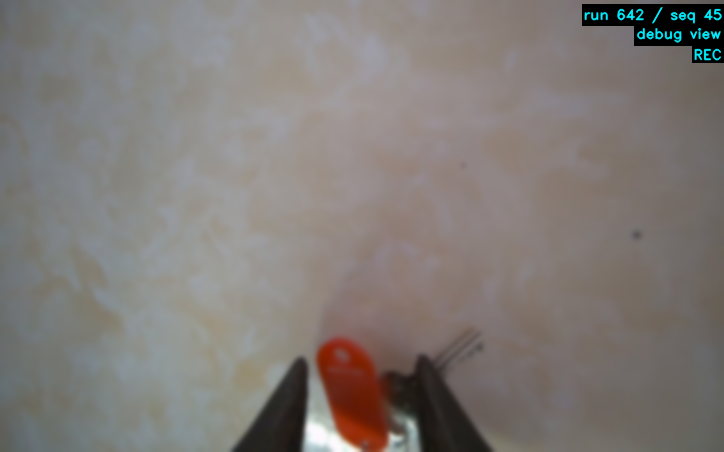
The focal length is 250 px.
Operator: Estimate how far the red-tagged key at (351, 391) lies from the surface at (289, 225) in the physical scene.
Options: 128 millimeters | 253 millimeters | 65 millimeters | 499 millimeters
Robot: 65 millimeters
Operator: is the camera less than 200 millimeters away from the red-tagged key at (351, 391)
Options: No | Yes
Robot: Yes
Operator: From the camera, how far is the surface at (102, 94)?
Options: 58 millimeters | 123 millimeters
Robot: 123 millimeters
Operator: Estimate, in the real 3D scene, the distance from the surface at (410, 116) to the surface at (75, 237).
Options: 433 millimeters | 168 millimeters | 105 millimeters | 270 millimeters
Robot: 168 millimeters
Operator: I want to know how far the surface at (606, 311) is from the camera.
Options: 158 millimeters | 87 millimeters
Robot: 87 millimeters
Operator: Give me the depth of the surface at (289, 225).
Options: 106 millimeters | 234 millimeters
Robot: 106 millimeters
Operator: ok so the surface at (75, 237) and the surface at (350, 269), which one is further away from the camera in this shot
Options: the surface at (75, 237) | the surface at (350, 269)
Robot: the surface at (75, 237)
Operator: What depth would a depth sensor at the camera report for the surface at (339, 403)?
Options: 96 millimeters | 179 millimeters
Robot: 96 millimeters
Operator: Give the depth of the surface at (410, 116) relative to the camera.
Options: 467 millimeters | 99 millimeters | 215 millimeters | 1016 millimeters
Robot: 99 millimeters
